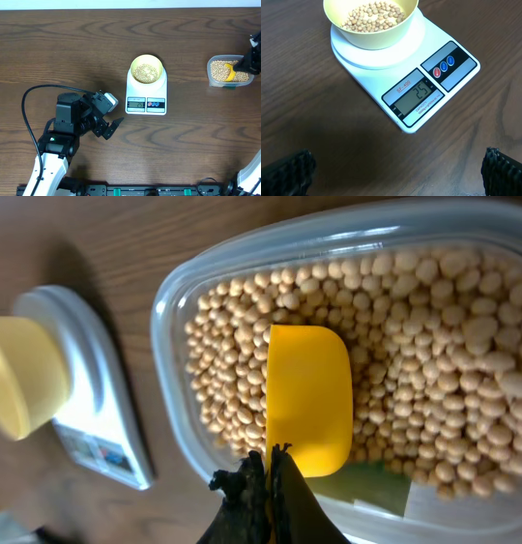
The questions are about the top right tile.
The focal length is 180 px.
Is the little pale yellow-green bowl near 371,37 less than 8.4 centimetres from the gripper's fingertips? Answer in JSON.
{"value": false}
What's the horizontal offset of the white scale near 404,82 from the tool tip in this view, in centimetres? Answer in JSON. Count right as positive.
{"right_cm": 0.6}
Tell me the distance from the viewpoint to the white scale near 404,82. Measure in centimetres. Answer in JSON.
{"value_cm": 23.9}
